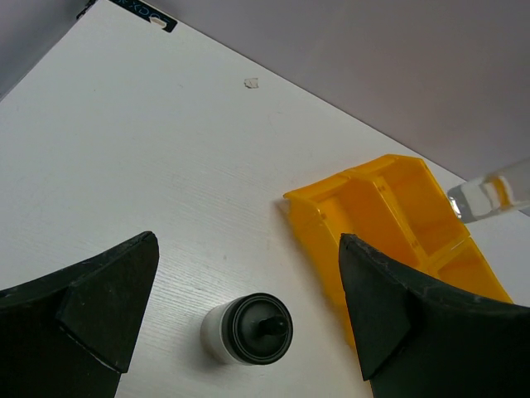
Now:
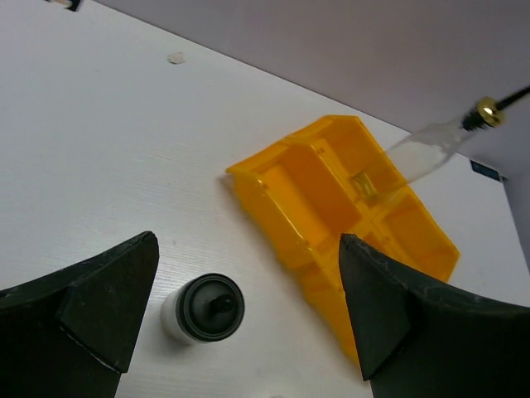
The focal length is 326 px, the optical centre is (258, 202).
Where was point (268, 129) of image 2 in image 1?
[329, 161]
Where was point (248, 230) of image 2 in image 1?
[298, 257]
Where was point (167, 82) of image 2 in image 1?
[239, 104]
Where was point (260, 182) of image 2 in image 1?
[318, 210]
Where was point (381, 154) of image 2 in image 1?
[444, 201]
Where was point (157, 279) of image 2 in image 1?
[203, 291]
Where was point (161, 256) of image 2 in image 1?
[209, 268]
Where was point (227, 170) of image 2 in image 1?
[285, 195]
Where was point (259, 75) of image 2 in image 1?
[326, 108]
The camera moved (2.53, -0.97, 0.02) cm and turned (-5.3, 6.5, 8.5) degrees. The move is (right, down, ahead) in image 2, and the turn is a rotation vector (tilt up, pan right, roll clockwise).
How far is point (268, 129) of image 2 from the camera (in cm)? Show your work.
In image 1: (329, 161)
Lens distortion: small
With the camera's turn undone = (329, 161) rotated by (5.3, -6.5, -8.5) degrees = (283, 124)
Shift in x = 283 − 268 = 15 px
Pixels from centre = 283 − 258 = 25 px
Depth = (focal length × move right − pixels from centre × move ahead) / shift = (326 × 2.53 − 25 × 0.02) / 15 = (824.78 − 0.5) / 15 = 824.28 / 15 = 55.0 cm
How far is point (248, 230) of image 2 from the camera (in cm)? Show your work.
In image 1: (298, 257)
Lens distortion: small
With the camera's turn undone = (298, 257) rotated by (5.3, -6.5, -8.5) degrees = (266, 222)
Shift in x = 266 − 248 = 18 px
Pixels from centre = 266 − 258 = 8 px
Depth = (focal length × move right − pixels from centre × move ahead) / shift = (326 × 2.53 − 8 × 0.02) / 18 = (824.78 − 0.16) / 18 = 824.62 / 18 = 45.8 cm
